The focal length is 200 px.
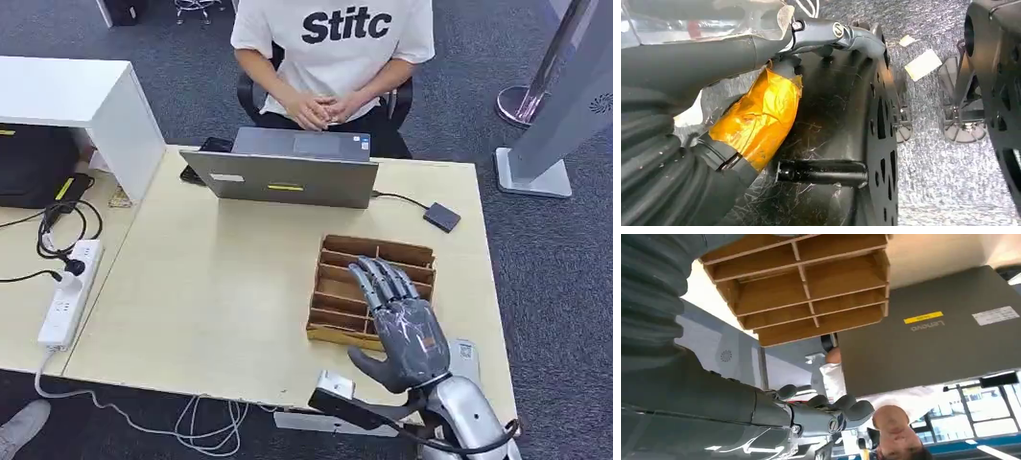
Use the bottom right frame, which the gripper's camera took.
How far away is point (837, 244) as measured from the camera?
0.23m

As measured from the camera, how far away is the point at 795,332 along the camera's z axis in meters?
0.31

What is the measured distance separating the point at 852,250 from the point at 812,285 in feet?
0.23

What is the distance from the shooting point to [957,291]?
1.398ft

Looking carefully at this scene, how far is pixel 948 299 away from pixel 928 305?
44 millimetres

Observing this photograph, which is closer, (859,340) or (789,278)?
(789,278)

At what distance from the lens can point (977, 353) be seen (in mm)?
342

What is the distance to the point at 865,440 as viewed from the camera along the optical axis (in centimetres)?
170.7

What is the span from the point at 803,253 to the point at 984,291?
1.290 ft

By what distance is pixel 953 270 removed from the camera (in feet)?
1.48

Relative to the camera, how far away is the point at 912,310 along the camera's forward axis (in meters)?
0.43

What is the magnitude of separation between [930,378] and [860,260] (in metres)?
0.22

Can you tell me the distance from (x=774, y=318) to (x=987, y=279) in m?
0.45

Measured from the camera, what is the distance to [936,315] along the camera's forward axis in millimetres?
408

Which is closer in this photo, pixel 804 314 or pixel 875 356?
pixel 804 314

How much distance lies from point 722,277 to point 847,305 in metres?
0.16

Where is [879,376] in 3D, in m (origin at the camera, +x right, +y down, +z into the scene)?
(0.104, 0.050, 0.369)

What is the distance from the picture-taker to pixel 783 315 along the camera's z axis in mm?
285

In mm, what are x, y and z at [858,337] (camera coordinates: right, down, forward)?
(79, -23, 429)

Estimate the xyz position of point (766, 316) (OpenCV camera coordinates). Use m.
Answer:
(-0.078, -0.046, 0.287)
